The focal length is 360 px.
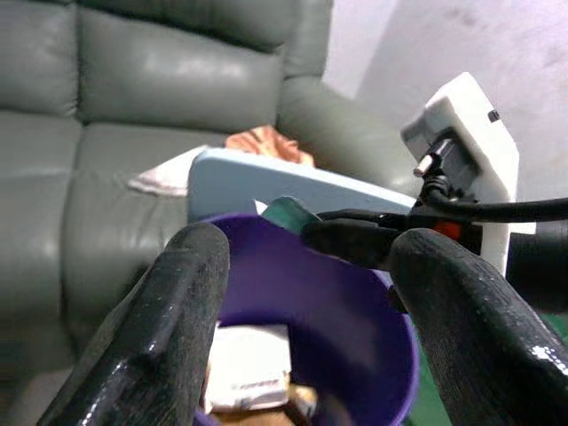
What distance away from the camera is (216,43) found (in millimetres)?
941

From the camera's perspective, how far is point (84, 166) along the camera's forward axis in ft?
2.342

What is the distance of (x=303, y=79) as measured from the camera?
3.546 ft

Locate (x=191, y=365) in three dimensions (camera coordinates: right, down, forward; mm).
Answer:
(-18, 30, 70)

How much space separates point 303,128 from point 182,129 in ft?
1.047

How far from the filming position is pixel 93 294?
55.9 centimetres

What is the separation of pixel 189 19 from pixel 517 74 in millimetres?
887

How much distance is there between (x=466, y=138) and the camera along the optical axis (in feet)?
0.457

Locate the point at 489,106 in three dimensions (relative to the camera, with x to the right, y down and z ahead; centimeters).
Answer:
(9.0, -4.7, 15.8)

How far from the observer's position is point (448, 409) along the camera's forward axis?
0.073m

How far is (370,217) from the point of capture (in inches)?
8.52

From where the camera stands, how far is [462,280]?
7.1cm

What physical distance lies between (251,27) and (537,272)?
963 mm

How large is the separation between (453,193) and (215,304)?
4.13 inches

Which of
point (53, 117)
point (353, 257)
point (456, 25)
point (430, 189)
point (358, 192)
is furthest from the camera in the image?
point (456, 25)

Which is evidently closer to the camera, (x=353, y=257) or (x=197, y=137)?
(x=353, y=257)

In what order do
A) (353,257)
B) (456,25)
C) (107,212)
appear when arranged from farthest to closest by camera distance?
(456,25)
(107,212)
(353,257)

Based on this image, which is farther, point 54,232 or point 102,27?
point 102,27

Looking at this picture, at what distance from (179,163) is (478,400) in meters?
0.780

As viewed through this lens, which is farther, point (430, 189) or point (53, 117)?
point (53, 117)

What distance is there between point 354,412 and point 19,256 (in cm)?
50.6

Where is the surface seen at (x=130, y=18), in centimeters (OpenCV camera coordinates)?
(-37.4, -46.8, 86.2)

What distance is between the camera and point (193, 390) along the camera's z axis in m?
0.073
